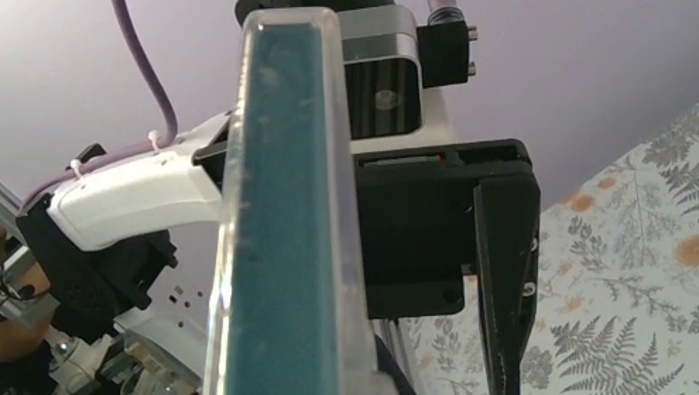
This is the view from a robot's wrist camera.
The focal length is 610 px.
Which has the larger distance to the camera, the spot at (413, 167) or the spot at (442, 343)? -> spot at (442, 343)
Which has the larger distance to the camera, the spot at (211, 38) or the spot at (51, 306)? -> spot at (51, 306)
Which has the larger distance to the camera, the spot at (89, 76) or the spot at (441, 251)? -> spot at (89, 76)
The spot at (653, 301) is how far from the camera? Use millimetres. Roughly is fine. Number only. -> 613
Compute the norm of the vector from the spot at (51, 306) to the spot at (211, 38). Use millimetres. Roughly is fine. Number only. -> 576
